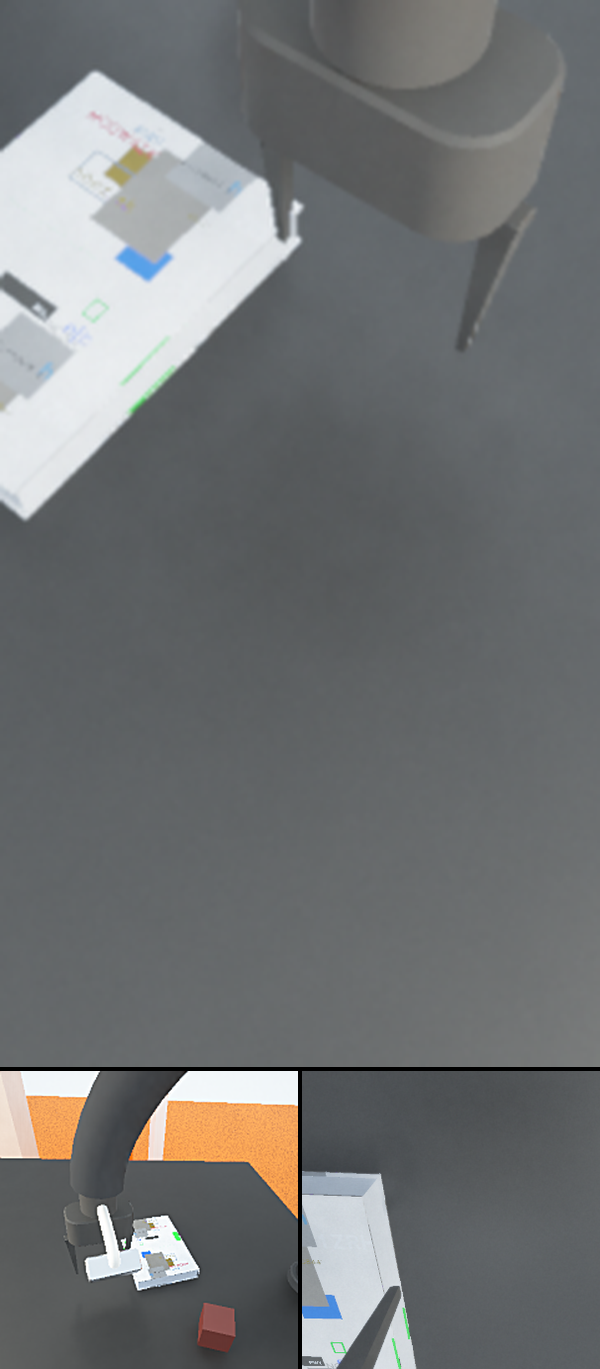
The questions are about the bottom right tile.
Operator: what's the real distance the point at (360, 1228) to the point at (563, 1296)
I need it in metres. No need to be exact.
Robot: 0.12 m.
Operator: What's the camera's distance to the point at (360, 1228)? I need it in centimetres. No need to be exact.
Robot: 14 cm.
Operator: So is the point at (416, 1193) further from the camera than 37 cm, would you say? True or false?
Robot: False.
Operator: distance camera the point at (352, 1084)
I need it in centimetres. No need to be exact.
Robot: 14 cm.
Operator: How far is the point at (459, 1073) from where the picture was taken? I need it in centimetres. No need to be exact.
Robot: 13 cm.
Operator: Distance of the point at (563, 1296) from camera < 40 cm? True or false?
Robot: True.
